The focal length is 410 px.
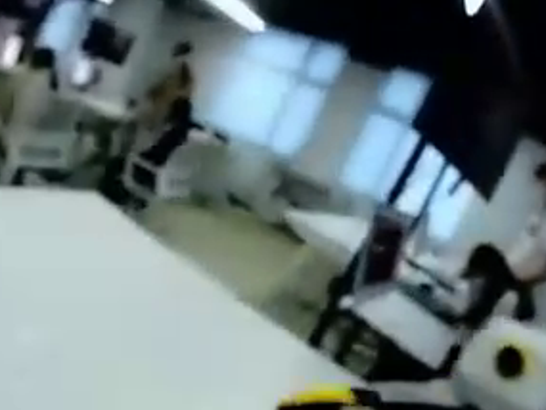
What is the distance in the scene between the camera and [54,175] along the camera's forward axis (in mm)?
2408

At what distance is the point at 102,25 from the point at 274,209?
2782 mm

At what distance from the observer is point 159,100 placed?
129.56 inches

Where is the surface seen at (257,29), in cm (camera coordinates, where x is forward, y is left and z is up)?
(493.5, 26.4, 229.7)

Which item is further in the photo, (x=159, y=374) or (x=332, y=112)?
(x=332, y=112)

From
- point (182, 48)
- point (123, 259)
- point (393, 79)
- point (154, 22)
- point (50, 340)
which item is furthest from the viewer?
point (154, 22)

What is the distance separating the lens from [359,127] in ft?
14.36

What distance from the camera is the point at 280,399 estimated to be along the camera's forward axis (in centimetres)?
61.5

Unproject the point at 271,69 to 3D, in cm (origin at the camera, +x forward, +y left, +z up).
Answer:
(483.2, 6.1, 168.2)

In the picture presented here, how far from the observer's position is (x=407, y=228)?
1070 millimetres

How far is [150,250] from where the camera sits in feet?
3.24

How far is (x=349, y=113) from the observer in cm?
443.2

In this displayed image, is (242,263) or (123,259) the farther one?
(242,263)

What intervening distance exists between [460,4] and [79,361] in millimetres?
3653

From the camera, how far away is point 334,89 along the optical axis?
451.4 cm

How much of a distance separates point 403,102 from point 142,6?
153.08 inches

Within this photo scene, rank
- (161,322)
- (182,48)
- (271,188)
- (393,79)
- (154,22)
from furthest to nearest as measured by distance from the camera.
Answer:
(154,22) > (271,188) > (393,79) > (182,48) > (161,322)

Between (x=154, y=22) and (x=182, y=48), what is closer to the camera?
(x=182, y=48)

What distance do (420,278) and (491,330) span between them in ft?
5.04

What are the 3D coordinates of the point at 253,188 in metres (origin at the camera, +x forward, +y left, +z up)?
(4.779, 0.229, 0.192)

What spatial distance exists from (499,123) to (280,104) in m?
3.97

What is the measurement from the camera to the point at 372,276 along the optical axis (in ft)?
3.16

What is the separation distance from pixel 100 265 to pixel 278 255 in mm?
3079
